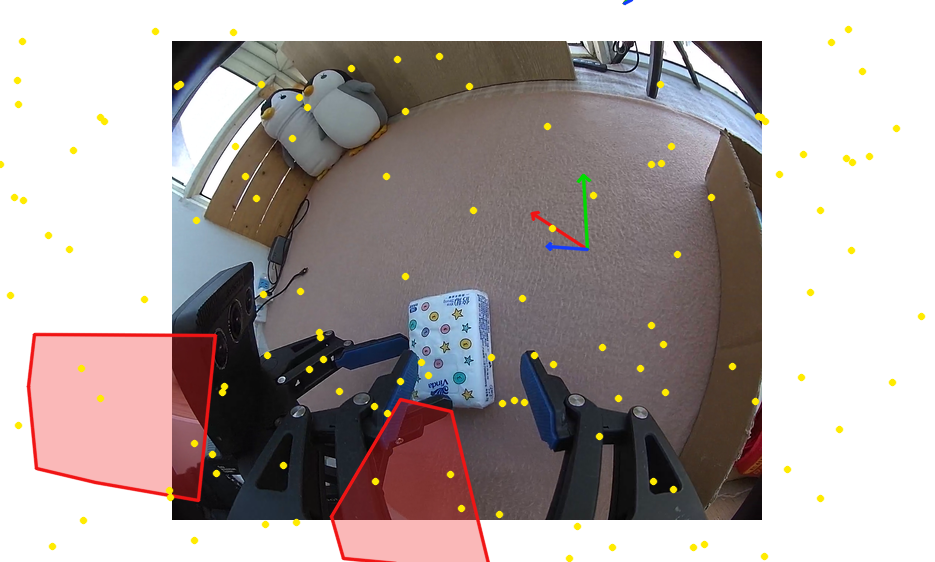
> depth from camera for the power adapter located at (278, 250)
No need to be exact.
roughly 39 cm
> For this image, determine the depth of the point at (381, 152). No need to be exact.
roughly 31 cm
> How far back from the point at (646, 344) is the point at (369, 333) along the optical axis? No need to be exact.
roughly 10 cm
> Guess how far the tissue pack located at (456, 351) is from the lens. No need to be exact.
roughly 14 cm
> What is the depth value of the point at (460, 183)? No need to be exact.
roughly 20 cm
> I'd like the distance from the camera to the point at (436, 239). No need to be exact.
roughly 20 cm
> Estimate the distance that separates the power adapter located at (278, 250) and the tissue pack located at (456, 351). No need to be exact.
roughly 53 cm
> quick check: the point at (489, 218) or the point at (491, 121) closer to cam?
the point at (489, 218)
